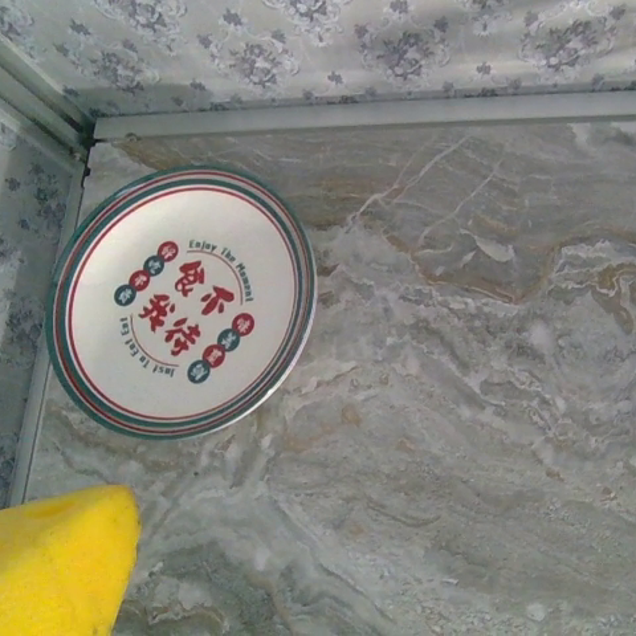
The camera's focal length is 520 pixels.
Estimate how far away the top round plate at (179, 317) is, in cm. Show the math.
Physical size ~ 19.7 cm
Edges: (180, 168), (180, 436)
Apparent size = 436 - 168 = 268 px
Depth = focal length * physical size / apparent size = 520 * 19.7 / 268 = 38.2 cm
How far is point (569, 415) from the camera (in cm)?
34.0
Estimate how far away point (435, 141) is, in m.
0.402
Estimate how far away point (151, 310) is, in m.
0.376
